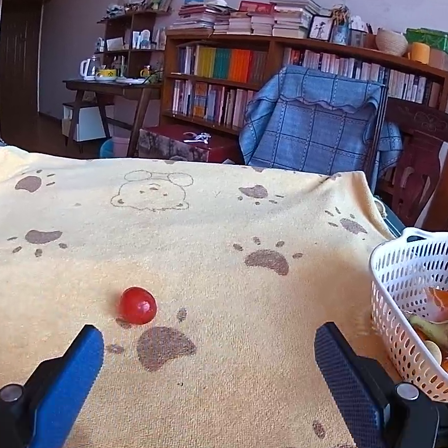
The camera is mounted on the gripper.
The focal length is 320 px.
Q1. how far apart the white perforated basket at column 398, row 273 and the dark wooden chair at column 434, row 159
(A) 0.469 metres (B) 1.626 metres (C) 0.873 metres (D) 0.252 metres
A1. C

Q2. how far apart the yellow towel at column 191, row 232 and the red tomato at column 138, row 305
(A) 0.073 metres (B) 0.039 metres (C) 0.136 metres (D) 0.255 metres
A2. C

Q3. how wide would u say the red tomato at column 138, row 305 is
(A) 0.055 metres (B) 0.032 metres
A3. B

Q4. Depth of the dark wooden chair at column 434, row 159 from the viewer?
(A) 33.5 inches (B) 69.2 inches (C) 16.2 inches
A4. A

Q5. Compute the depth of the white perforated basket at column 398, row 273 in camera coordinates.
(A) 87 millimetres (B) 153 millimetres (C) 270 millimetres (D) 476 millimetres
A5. C

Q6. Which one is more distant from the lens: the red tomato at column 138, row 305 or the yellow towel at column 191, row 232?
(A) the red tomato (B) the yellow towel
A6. B

